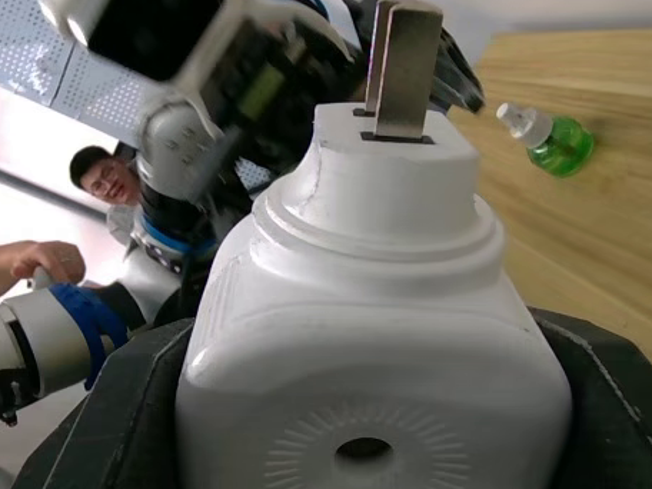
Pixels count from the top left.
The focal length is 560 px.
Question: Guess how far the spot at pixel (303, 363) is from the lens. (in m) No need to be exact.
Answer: 0.07 m.

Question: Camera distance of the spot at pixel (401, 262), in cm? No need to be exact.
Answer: 7 cm.

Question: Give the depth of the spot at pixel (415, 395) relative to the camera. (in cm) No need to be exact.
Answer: 7 cm.

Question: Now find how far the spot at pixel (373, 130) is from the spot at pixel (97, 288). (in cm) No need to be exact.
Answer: 33 cm.

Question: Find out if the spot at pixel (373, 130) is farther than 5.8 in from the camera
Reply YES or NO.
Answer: NO.

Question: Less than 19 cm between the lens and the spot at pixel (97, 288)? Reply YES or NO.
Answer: NO.

